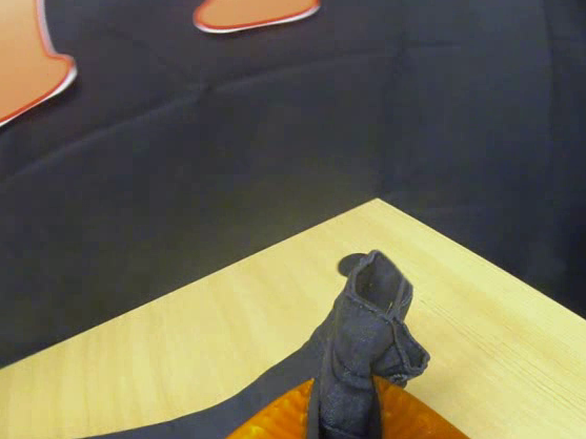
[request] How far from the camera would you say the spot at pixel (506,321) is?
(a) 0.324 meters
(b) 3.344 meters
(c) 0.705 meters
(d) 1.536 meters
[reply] (a)
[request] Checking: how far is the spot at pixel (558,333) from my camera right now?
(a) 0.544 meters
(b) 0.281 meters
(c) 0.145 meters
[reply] (b)
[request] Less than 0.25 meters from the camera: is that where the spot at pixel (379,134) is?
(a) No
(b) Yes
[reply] (a)
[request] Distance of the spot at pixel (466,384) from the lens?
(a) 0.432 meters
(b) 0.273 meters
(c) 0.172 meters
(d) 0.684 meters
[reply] (b)
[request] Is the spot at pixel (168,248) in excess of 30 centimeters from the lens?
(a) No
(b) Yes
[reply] (b)
